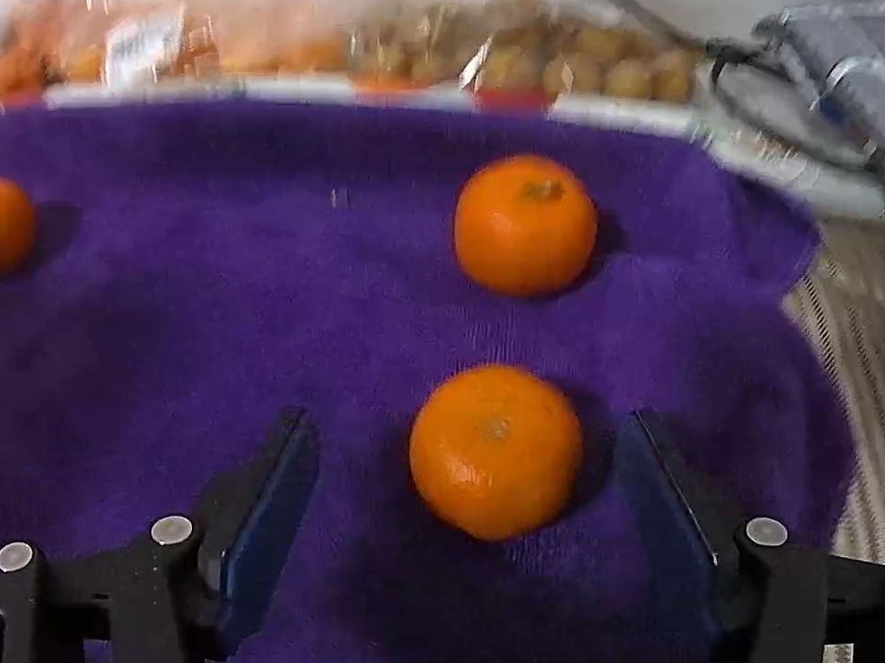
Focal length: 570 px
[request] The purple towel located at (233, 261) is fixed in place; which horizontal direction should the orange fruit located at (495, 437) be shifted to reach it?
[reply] Left.
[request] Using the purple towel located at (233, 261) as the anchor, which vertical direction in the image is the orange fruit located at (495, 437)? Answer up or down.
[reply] Down.
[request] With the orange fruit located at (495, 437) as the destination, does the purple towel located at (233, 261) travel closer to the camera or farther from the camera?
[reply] Closer.
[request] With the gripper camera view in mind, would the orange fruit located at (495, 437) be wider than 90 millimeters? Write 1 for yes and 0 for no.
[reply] 0
